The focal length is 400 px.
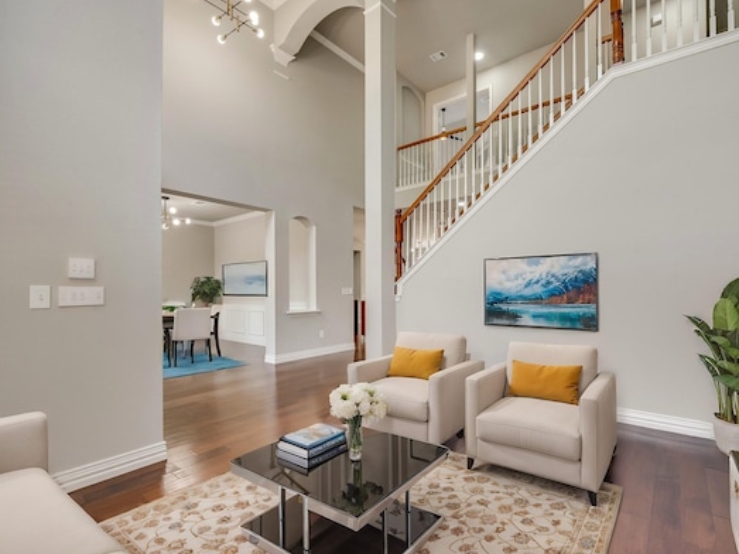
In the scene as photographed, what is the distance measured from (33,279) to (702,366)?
4.72m

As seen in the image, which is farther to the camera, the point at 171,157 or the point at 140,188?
the point at 171,157

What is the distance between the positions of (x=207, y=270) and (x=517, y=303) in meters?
8.46

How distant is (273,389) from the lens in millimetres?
4794

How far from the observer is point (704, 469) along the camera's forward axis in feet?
7.97

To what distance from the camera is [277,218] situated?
645 centimetres

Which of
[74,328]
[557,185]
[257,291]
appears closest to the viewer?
[74,328]

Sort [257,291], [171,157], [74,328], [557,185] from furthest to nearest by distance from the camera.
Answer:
[257,291] > [171,157] > [557,185] > [74,328]

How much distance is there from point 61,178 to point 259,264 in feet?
18.4

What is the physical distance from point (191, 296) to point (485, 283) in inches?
306

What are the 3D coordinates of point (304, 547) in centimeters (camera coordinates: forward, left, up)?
(179, 29, -122)

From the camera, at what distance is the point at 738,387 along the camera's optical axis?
2.41 m

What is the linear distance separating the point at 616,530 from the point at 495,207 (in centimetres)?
304

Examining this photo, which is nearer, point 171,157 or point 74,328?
point 74,328

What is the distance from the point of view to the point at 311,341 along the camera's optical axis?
6.92m

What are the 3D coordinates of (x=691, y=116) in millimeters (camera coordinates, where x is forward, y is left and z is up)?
(3108, -2658, 1320)

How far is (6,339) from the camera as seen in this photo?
2422 millimetres

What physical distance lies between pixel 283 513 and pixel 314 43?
7171mm

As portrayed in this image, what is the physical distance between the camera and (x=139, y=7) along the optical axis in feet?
9.80

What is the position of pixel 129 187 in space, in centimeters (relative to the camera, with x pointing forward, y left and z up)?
(288, 162, 61)

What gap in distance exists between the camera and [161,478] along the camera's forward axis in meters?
2.68

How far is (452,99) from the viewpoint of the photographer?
8.39 metres
